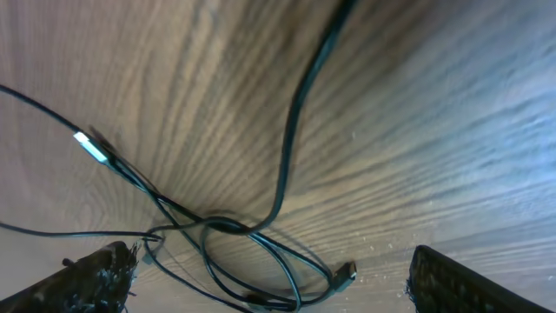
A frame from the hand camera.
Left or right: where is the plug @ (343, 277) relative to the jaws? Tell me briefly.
Right, as far as I can tell.
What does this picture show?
It shows tangled dark cables with connectors lying on a wood-grain surface, with two dark gripper tips at the bottom corners.
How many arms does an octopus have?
An octopus has eight arms.
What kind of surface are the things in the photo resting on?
They are resting on a brown surface with a wood-grain pattern.
